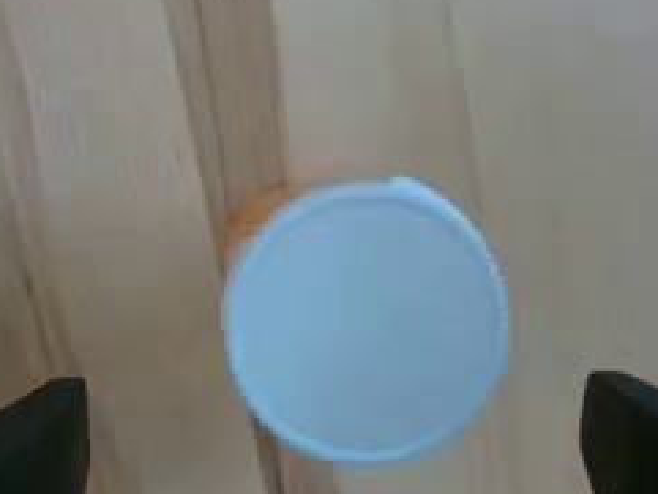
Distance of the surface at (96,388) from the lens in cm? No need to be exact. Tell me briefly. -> It's roughly 14 centimeters from the lens.
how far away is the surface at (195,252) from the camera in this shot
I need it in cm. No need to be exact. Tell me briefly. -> Its depth is about 14 centimeters.
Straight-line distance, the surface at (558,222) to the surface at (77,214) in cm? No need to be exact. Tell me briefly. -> Roughly 8 centimeters.
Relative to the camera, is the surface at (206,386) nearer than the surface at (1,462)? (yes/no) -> no
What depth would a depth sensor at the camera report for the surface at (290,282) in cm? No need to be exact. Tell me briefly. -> About 8 centimeters.
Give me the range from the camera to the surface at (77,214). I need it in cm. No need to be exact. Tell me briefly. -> Approximately 13 centimeters.
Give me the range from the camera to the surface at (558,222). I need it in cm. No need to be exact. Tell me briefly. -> It's 15 centimeters away.
